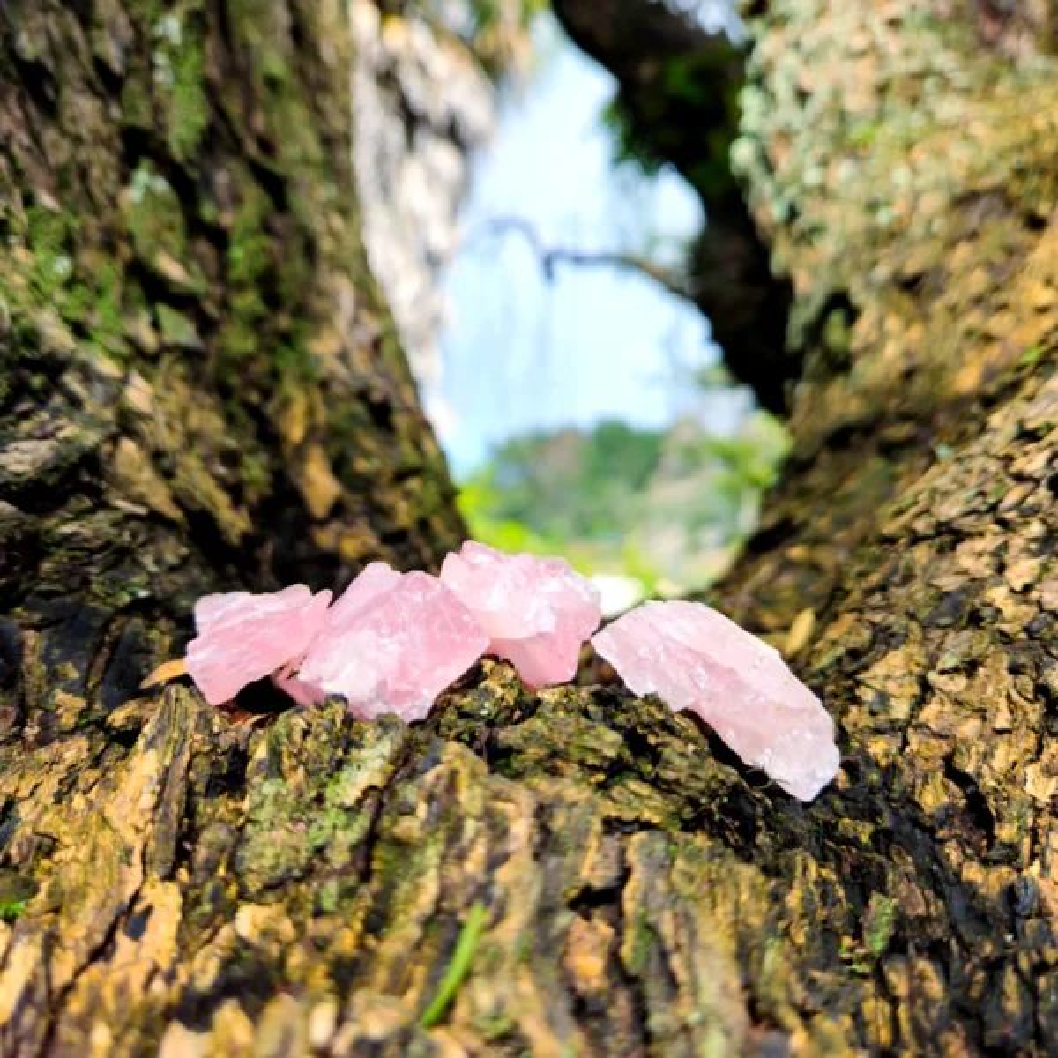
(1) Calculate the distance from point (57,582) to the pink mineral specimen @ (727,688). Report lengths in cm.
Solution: ~10.4cm
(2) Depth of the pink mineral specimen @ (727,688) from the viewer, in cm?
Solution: ~16.2cm
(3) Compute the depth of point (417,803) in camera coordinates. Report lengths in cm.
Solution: ~13.8cm
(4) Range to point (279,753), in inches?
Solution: ~5.7in
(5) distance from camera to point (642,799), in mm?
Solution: ~145mm
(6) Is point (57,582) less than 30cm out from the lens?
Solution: Yes
